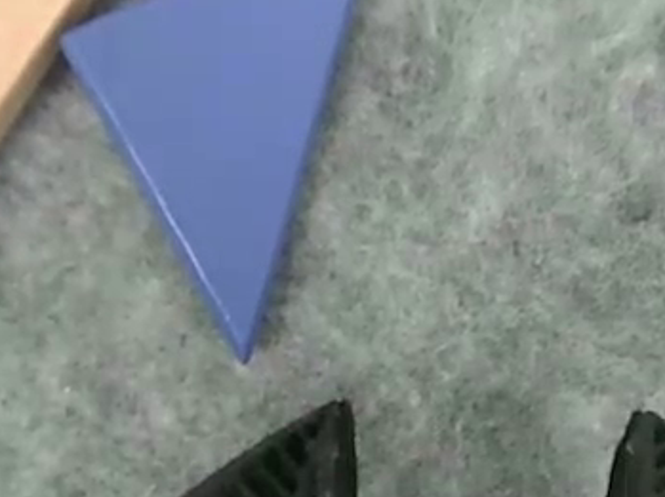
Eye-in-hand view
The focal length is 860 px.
the dark-blue triangle located at [223, 90] depth from viewpoint: 4.6 inches
distance camera to the point at [364, 193]: 5.1 inches
depth of the point at [138, 242]: 4.9 inches
depth to the point at [225, 73]: 4.6 inches
straight-line distance the point at [187, 368] to the point at [610, 389]: 2.6 inches
